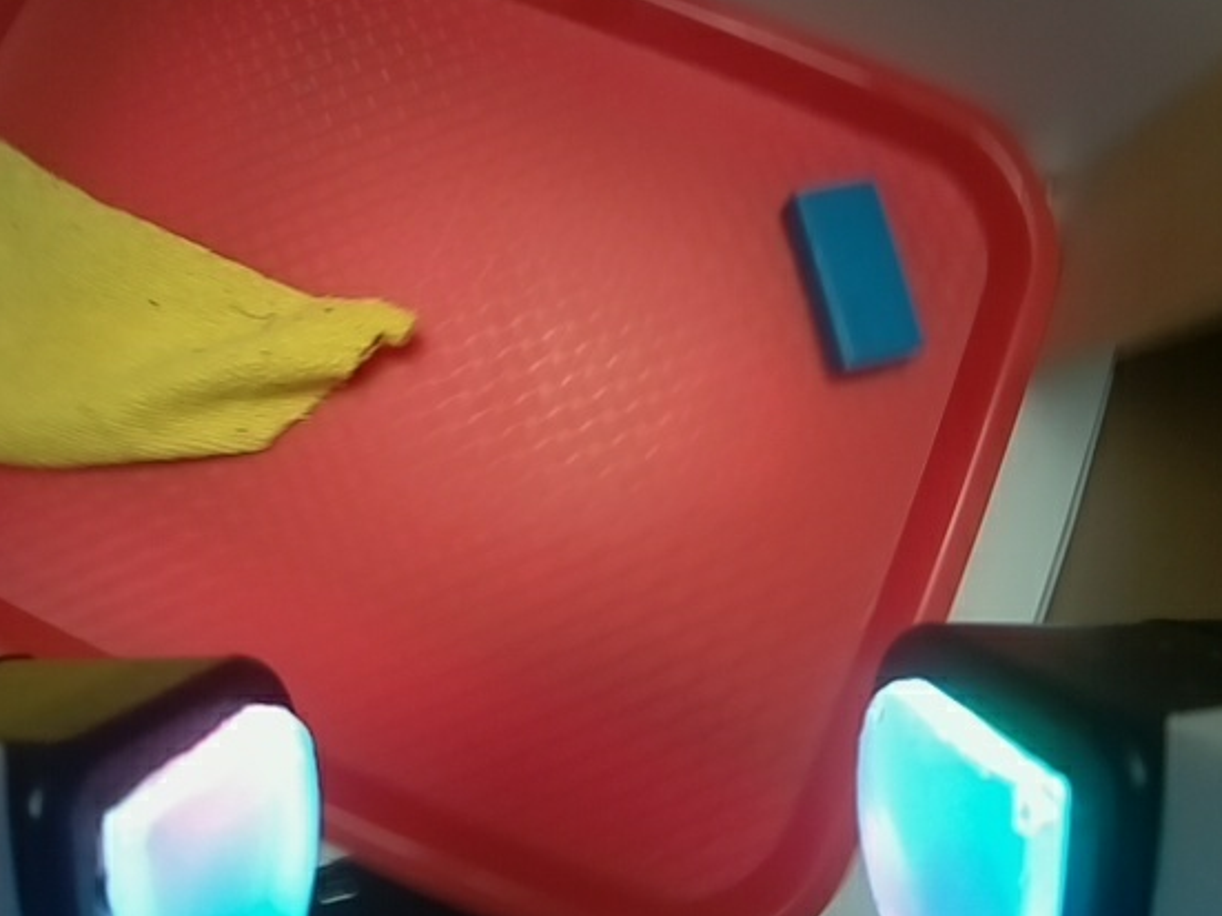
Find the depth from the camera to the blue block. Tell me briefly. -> Around 28.7 cm.
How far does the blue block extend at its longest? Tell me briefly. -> around 7.4 cm
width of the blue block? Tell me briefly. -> Around 4.0 cm, I'd say.
